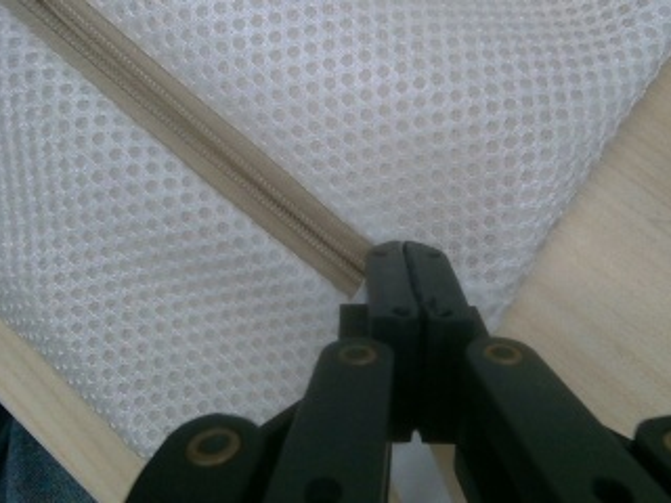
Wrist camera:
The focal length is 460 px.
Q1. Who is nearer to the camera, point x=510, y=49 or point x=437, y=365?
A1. point x=437, y=365

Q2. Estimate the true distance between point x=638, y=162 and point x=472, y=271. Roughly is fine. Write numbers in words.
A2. two inches

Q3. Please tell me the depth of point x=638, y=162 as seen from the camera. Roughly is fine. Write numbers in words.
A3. four inches

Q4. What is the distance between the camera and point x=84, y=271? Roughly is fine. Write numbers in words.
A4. five inches

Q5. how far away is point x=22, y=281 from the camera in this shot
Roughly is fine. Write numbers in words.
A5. five inches

